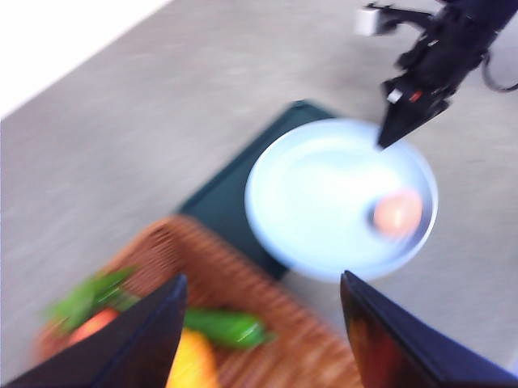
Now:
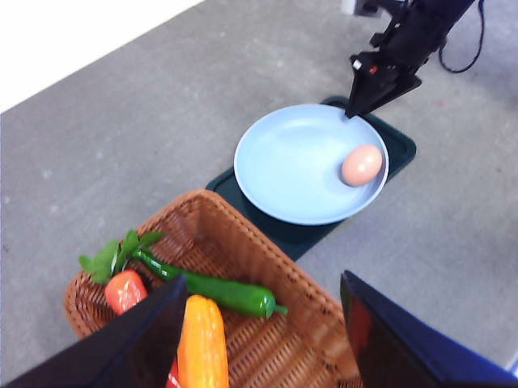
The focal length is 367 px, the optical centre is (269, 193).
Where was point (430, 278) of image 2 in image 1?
[422, 282]
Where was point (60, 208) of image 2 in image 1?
[23, 251]
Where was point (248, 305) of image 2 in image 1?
[234, 338]
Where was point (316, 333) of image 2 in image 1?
[311, 358]
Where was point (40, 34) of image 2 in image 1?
out of view
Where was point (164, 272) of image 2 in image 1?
hidden
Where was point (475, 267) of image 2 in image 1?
[467, 265]
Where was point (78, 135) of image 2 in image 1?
[36, 168]
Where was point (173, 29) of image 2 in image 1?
[129, 45]
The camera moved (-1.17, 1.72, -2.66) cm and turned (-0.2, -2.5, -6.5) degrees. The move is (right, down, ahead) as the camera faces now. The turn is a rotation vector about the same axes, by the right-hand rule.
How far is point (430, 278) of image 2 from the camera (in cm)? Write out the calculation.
Match in image 1: (422, 282)
Lens distortion: small
With the camera's turn undone = (422, 282) rotated by (0.2, 2.5, 6.5) degrees = (430, 300)
Shift in y = 300 - 278 = 22 px
Pixels from centre = 300 - 193 = 107 px
Depth = (focal length * move down - pixels from centre * move ahead) / shift = (367 * 1.72 - 107 * (-2.66)) / 22 = (631.24 - (-284.62)) / 22 = 915.86 / 22 = 41.6 cm
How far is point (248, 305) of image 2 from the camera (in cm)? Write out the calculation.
Match in image 1: (234, 338)
Lens distortion: small
With the camera's turn undone = (234, 338) rotated by (0.2, 2.5, 6.5) degrees = (234, 332)
Shift in y = 332 - 305 = 27 px
Pixels from centre = 332 - 193 = 139 px
Depth = (focal length * move down - pixels from centre * move ahead) / shift = (367 * 1.72 - 139 * (-2.66)) / 27 = (631.24 - (-369.74)) / 27 = 1000.98 / 27 = 37.1 cm
